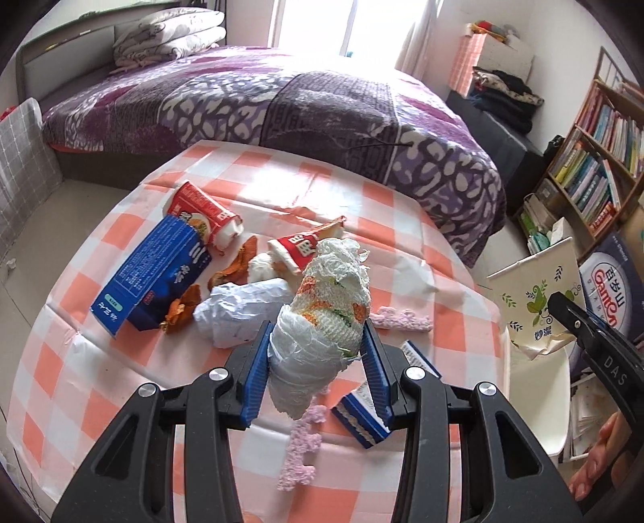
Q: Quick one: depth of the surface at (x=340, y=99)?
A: 43.8cm
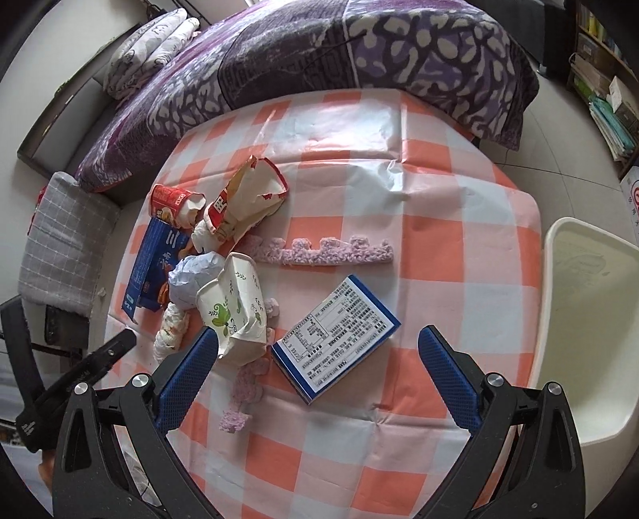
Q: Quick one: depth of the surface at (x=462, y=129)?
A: 31.7cm
